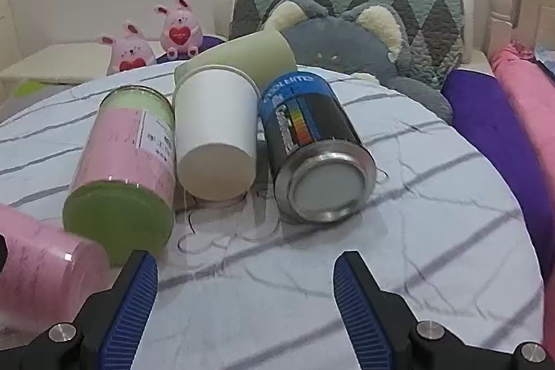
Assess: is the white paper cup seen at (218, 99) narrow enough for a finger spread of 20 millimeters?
No
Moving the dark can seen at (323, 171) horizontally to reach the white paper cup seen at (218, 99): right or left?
Left
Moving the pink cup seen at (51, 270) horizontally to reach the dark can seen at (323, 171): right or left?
Right
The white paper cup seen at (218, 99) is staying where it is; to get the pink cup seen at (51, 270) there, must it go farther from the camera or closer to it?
Farther
